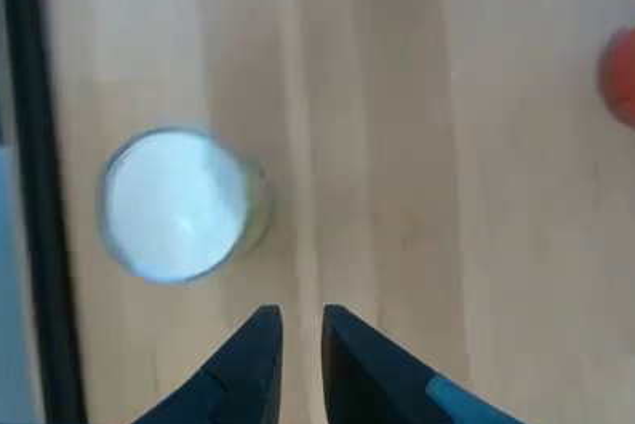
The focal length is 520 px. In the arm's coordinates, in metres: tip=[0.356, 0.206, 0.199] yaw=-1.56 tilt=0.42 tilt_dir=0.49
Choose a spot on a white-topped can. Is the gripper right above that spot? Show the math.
White-topped can: pixel (184, 207)
Going straight down, the gripper lands at: (338, 276)
Error right in the picture ≈ -0.061 m
Error up in the picture ≈ 0.035 m
Picture right, in the arm's axes = (cos(yaw), sin(yaw)) = (cos(-1.56), sin(-1.56)) = (0.011, -1.000)
Picture up, in the arm's axes = (-sin(yaw), cos(yaw)) = (1.000, 0.011)
Move = error right · picture right + error up · picture up = -0.061 · (0.011, -1.000) + 0.035 · (1.000, 0.011) = (0.034, 0.061) m
Target = tip + move = (0.356, 0.206) + (0.034, 0.061) = (0.390, 0.267) m
Distance to move = √(0.034² + 0.061²) = 0.070 m
Lined up (within 0.02 m)? 0.070 ≥ 0.02, so no
